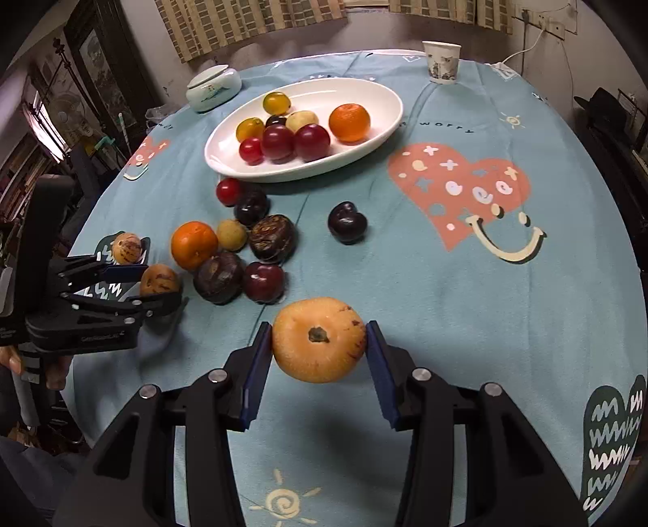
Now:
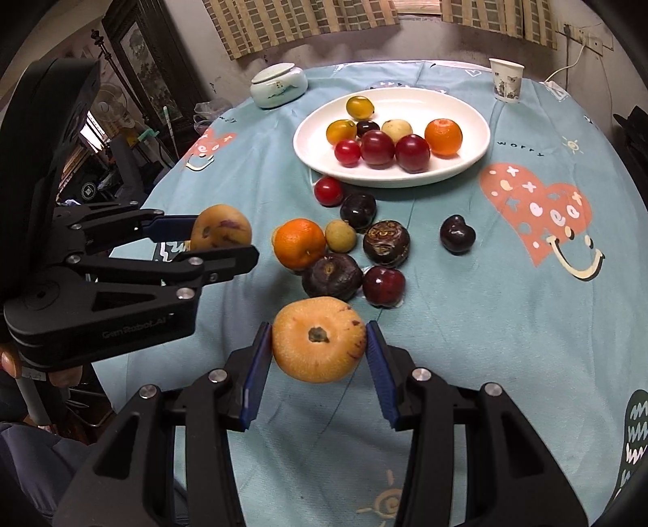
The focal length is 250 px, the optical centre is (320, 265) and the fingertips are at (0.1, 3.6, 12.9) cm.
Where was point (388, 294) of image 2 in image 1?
[263, 290]
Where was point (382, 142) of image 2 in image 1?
[281, 136]
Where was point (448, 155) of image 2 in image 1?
[353, 141]
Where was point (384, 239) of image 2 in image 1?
[265, 234]
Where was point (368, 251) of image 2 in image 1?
[252, 248]
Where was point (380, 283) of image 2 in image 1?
[255, 278]
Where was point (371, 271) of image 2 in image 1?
[248, 267]
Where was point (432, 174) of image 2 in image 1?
[325, 162]
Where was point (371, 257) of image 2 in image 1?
[255, 253]
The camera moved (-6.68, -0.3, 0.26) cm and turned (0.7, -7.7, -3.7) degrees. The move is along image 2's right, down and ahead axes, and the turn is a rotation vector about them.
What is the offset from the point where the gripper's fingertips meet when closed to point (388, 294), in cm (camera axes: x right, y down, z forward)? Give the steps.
In image 1: (263, 290)
Lens distortion: small
Corrected for the turn = (263, 290) rotated by (-0.7, 7.7, 3.7) degrees = (296, 290)
Disparity in x = 296 - 388 = -92 px
Pixels from centre = 296 - 320 = -24 px
Depth = (focal length × move right - pixels from centre × move ahead) / disparity = (250 × (-6.68) - (-24) × 0.26) / (-92) = (-1670 - (-6.24)) / (-92) = -1663.76 / (-92) = 18.1 cm
Right of the camera ≈ 5.1 cm
Down from the camera ≈ 2.2 cm
From the fingertips = (right, down, depth) - fingertips = (5.1, 2.2, 18.1) - (0.1, 3.6, 12.9) = (5.0, -1.4, 5.2) cm
Between the fingers? no
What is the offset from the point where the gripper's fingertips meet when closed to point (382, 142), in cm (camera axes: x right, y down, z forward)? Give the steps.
In image 1: (281, 136)
Lens distortion: too large to triangulate
Depth ≈ 23.4 cm
Right of the camera ≈ 6.5 cm
Down from the camera ≈ -12.9 cm
From the fingertips = (right, down, depth) - fingertips = (6.5, -12.9, 23.4) - (0.1, 3.6, 12.9) = (6.4, -16.5, 10.5) cm
Between the fingers? no
